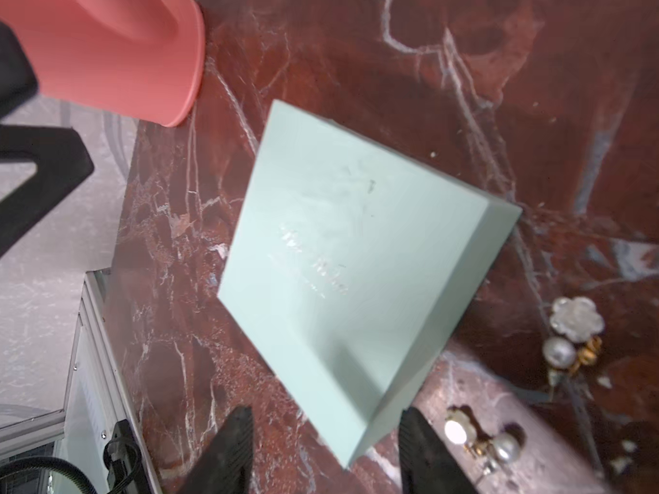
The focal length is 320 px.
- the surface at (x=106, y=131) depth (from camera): 38 cm
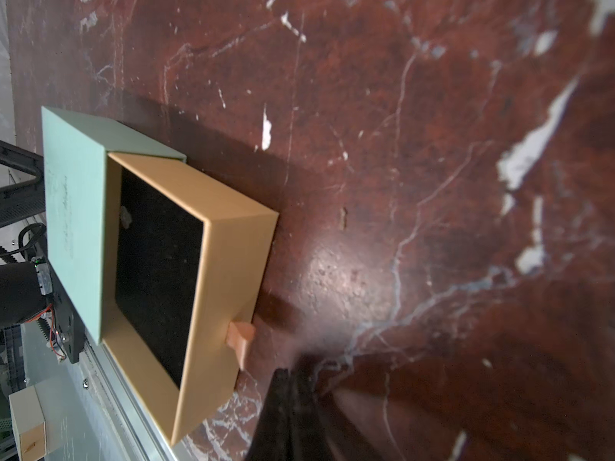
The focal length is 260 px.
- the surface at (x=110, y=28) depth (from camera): 15 cm
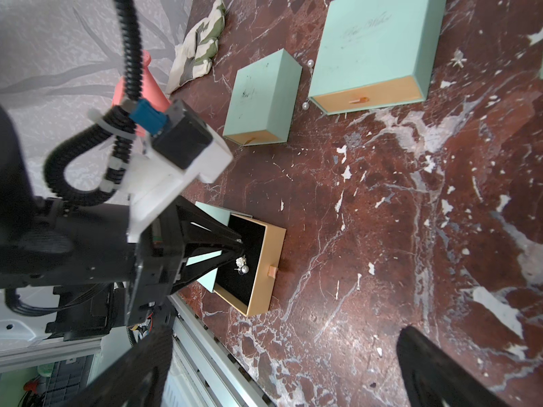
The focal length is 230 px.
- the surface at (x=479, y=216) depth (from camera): 14 cm
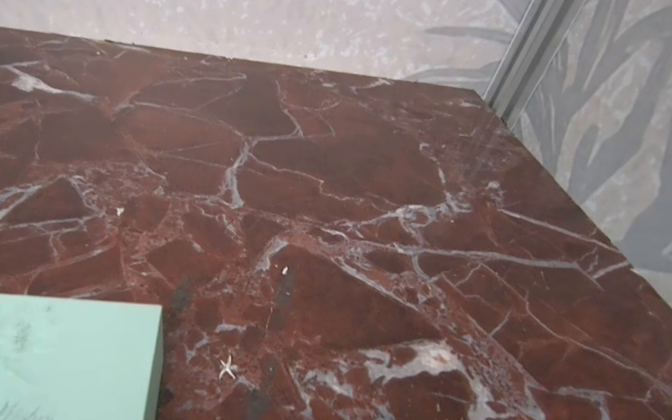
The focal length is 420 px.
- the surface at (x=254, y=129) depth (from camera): 34 cm
